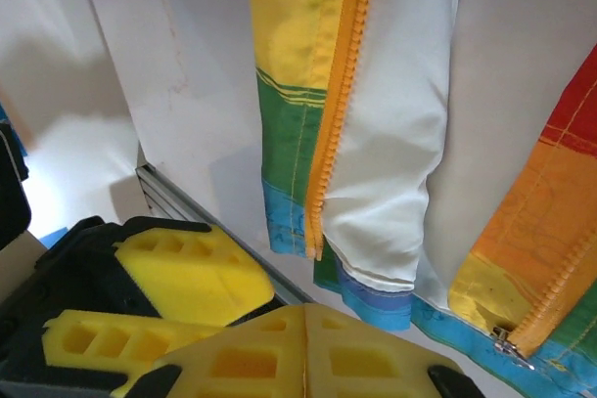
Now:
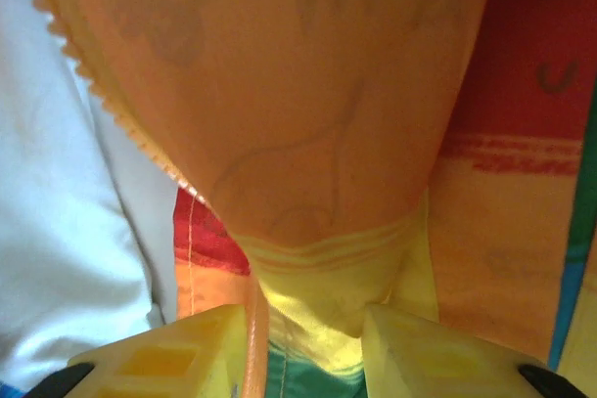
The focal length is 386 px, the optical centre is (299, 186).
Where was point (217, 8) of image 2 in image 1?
out of view
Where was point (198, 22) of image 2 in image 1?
out of view
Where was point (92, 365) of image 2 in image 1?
on the gripper
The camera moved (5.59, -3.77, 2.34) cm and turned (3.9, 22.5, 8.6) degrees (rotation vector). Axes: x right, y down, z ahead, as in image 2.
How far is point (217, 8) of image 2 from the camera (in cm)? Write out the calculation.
In image 1: out of view, so can't triangulate
Estimated depth ≈ 4.9 cm
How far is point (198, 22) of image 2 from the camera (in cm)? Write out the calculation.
In image 1: out of view, so can't triangulate
Estimated depth ≈ 5.0 cm
